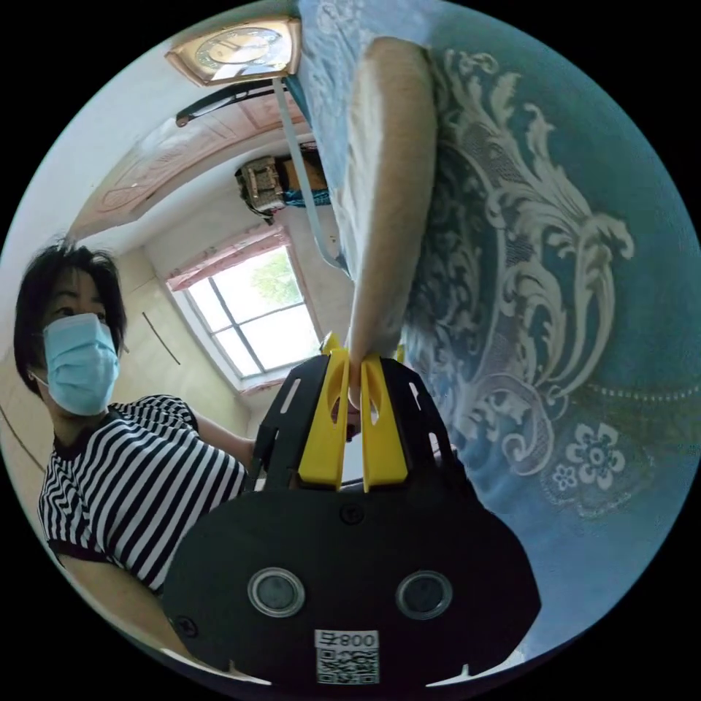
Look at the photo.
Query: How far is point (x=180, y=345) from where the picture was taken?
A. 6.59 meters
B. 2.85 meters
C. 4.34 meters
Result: B. 2.85 meters
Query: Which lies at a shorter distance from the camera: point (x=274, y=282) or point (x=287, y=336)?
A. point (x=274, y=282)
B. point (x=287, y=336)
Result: A. point (x=274, y=282)
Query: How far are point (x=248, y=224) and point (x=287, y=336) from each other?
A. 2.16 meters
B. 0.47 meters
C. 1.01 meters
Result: A. 2.16 meters
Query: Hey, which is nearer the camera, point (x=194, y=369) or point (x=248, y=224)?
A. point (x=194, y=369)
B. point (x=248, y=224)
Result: B. point (x=248, y=224)
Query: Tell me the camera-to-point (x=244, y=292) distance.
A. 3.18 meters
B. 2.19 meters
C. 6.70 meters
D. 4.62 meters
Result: A. 3.18 meters
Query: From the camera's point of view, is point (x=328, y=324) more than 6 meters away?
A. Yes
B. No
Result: B. No
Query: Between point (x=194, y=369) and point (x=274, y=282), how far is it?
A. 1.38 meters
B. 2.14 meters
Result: B. 2.14 meters
